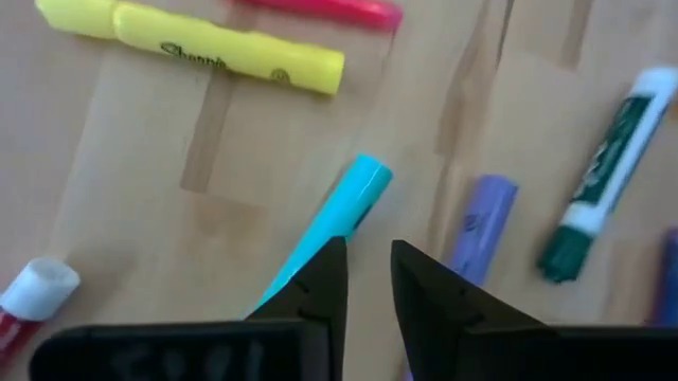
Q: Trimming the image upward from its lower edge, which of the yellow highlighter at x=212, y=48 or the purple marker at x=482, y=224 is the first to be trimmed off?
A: The purple marker.
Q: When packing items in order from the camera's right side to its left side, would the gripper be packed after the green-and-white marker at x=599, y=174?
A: Yes.
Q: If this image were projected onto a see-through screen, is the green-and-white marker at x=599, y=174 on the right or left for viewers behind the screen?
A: Left.
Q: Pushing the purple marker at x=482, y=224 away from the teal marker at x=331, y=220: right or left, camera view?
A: Right.
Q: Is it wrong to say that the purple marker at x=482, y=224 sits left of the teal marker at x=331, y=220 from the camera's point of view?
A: Yes.
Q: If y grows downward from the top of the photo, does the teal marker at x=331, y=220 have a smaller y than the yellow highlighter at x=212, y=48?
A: No.
